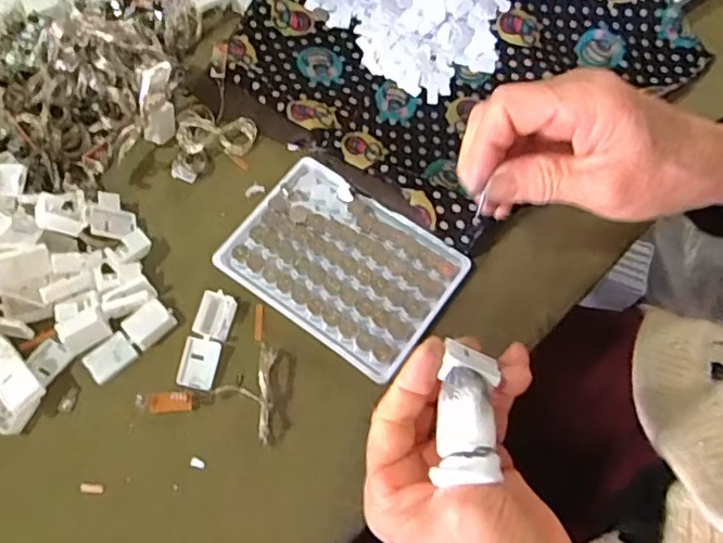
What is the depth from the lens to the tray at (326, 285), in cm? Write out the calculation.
Edges: (258, 205), (429, 327)
Actual size across the line of sight ≈ 12.9 cm
Size in pixels = √((429 - 258)² + (327 - 205)²) = 210 px
Focal length ≈ 610 px
Depth = focal length × actual size / size in pixels = 610 × 12.9 / 210 = 37.5 cm
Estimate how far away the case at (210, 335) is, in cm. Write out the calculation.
Edges: (221, 290), (189, 388)
Actual size across the line of sight ≈ 6.0 cm
Size in pixels = √((221 - 189)² + (388 - 290)²) = 103 px
Depth = focal length × actual size / size in pixels = 610 × 6.0 / 103 = 35.5 cm
